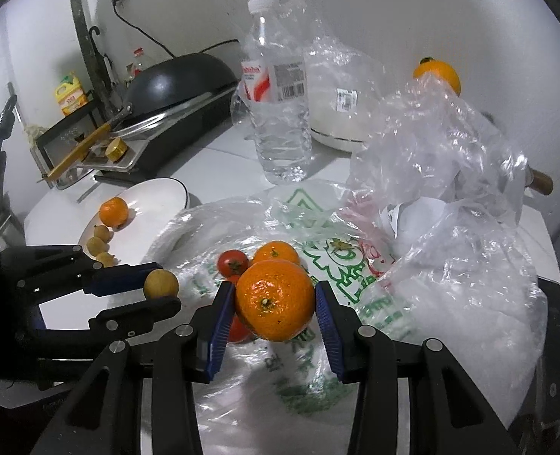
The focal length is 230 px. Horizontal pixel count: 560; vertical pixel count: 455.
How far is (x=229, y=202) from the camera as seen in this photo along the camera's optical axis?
209 mm

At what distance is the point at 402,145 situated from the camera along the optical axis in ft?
0.513

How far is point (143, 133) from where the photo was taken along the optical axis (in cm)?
33.7

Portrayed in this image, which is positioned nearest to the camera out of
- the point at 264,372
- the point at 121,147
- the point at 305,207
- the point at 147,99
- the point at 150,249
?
the point at 264,372

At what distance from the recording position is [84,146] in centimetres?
33.9

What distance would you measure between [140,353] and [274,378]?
0.106 metres

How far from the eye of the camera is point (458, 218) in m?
0.134

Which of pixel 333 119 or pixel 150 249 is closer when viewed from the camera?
pixel 150 249

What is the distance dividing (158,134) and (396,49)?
50.0 cm

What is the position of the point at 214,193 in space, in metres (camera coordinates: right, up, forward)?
(-0.088, 0.046, 0.304)

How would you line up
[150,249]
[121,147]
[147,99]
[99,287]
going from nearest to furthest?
[99,287], [150,249], [121,147], [147,99]

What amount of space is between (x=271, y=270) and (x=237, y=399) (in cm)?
10.4

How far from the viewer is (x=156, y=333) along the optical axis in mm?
168

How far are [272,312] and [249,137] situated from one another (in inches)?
14.51

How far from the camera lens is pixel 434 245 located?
0.473ft

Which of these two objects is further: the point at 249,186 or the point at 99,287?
the point at 249,186

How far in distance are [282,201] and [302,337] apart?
0.123 meters

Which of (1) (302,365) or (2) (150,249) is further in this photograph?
(2) (150,249)

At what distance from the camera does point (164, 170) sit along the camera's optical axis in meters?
0.382

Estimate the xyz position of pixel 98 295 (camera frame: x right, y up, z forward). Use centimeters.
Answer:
(-12.1, -4.6, 11.6)

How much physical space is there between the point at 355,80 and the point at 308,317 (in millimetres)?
302

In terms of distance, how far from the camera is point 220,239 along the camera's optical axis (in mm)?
214

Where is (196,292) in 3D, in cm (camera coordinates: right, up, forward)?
(-7.6, -5.9, 19.7)
